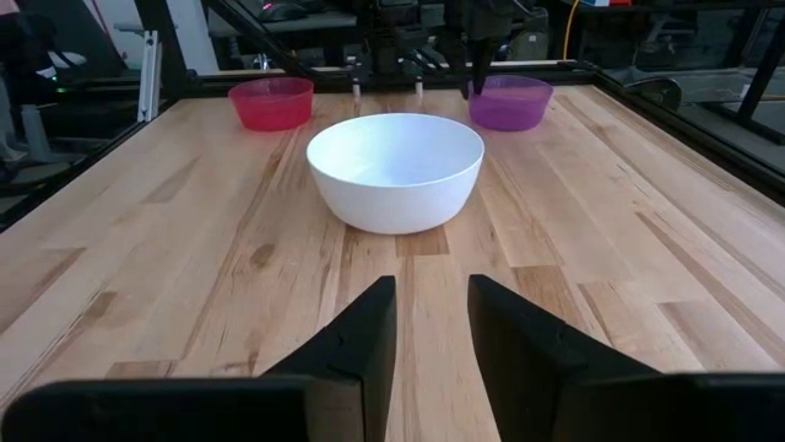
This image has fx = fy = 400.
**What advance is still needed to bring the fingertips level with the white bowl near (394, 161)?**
33.1 cm in the pointing direction.

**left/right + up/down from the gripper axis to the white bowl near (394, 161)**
Move the gripper 1.8 cm to the left and 3.4 cm down.

